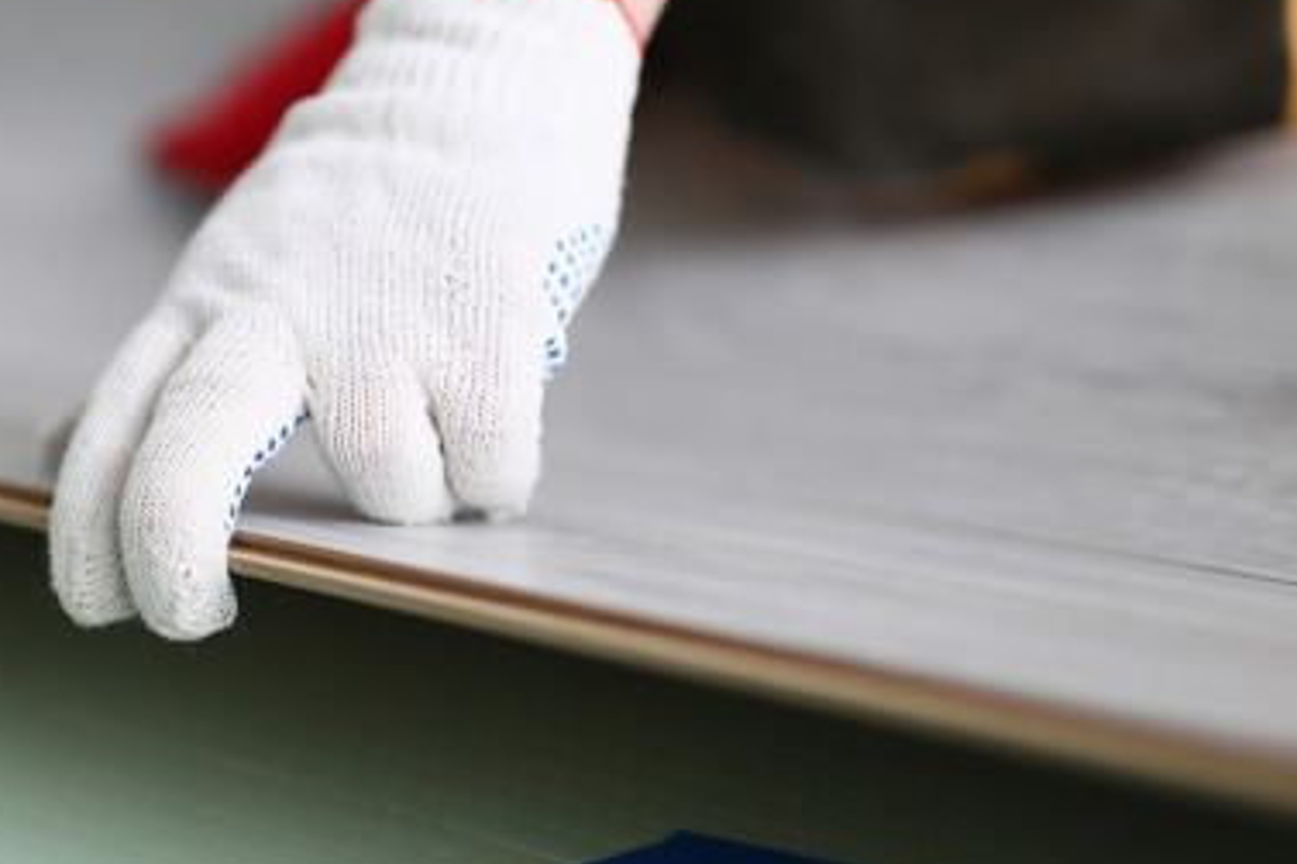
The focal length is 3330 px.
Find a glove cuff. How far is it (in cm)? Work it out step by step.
Location: (493, 39)
Opposite edges: (359, 29), (638, 49)
Size in the image = √((638 - 359)² + (49 - 29)²) = 280 px
Real size ≈ 6.9 cm
Depth = focal length × real size / size in the image = 3330 × 6.9 / 280 = 82.1 cm
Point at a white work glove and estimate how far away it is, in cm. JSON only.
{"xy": [362, 294], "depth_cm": 80.0}
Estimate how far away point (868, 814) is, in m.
0.82
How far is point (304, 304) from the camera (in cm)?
80.1
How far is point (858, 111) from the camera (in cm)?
102.8
